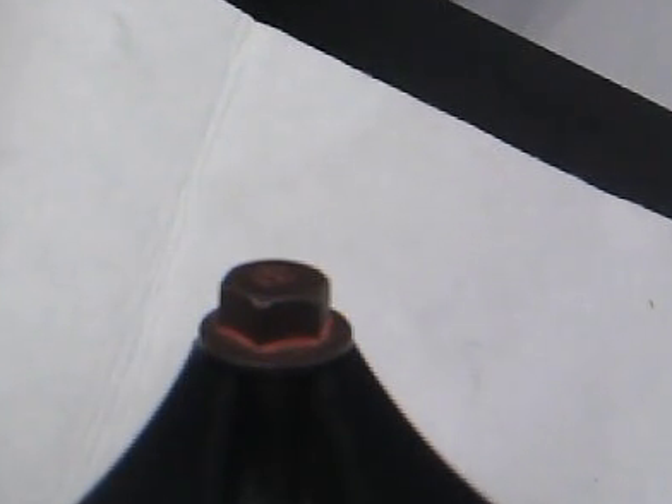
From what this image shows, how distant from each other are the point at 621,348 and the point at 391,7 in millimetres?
215

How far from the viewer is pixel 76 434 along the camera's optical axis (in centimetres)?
32.9

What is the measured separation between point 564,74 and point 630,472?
0.714 feet

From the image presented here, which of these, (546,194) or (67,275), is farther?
(546,194)

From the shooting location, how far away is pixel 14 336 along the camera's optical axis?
1.079 ft

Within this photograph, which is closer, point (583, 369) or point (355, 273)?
point (355, 273)

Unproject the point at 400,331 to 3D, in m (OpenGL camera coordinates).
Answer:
(0.030, -0.037, -0.401)

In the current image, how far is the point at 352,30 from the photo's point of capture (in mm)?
440

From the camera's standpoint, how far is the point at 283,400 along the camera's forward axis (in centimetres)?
10.6

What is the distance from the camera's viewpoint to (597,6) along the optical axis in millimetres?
946

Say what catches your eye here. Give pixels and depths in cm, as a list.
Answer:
- rusty flanged hex bolt (275, 300): 11.0 cm

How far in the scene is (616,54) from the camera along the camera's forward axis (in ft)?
2.848

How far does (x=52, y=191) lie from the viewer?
13.79 inches

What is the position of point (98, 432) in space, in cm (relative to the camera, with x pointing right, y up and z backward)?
(-9.3, -7.0, -33.3)

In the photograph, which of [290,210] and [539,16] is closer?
[290,210]

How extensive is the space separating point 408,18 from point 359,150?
92 mm

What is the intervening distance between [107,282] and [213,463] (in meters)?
0.278

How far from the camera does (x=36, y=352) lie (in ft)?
1.085
